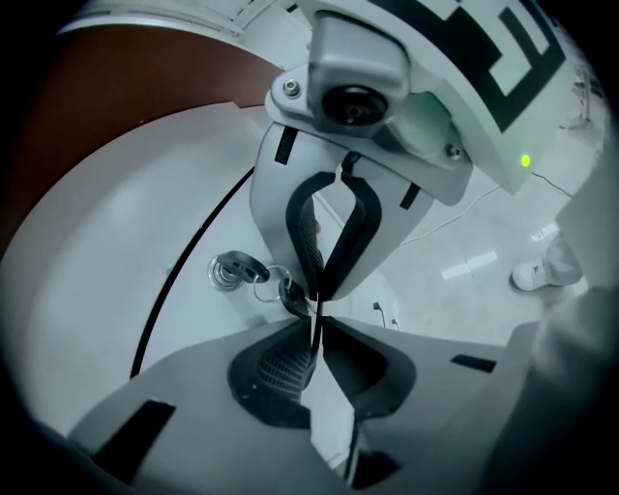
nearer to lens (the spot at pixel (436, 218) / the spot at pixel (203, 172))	The spot at pixel (203, 172).
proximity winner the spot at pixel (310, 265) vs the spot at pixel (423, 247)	The spot at pixel (310, 265).
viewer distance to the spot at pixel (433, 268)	17 in.
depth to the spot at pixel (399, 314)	19 in.
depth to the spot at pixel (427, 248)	17 in.
